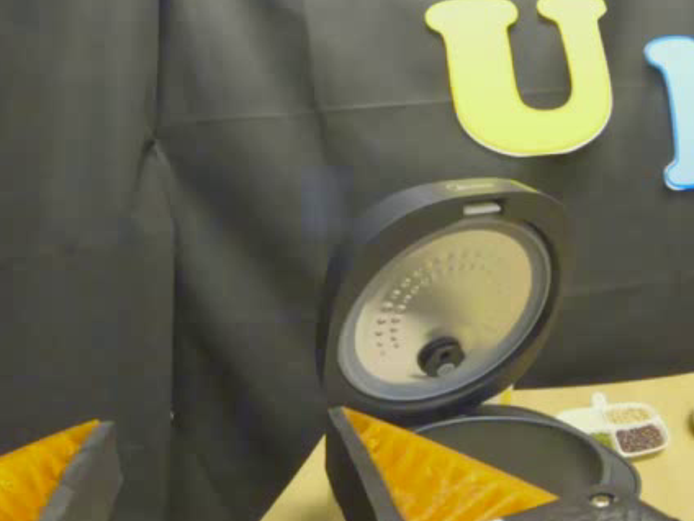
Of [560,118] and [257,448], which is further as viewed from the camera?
[257,448]

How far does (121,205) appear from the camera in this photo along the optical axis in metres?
0.82

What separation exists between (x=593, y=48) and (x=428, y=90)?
0.33m

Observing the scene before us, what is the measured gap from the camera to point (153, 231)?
89.9cm

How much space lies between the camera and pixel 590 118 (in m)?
0.83

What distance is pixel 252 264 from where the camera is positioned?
0.96m

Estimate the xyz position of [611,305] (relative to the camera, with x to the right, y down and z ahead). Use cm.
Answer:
(49.4, 11.8, 88.7)

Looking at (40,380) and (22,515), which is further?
(40,380)

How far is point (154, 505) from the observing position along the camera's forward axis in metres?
0.87

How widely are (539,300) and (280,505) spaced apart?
38.0cm

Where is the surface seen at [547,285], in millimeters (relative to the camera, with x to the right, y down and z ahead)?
(192, 35, 476)

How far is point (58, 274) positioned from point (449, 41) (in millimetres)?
790

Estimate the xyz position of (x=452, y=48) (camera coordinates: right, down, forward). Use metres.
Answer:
(0.204, -0.410, 0.848)

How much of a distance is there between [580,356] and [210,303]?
2.345ft

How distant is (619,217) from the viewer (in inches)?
33.90

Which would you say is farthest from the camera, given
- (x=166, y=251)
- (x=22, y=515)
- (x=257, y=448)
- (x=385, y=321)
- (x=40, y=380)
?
(x=257, y=448)

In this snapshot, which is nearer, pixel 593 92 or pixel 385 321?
pixel 385 321

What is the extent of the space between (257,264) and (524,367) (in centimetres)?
57.7

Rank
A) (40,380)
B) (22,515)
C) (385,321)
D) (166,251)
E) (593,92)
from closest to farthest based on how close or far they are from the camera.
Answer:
(22,515), (385,321), (40,380), (593,92), (166,251)

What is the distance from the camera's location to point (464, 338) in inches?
19.95

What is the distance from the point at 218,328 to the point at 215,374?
120 millimetres

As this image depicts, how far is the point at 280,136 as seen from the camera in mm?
914

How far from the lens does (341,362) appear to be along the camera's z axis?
455 millimetres
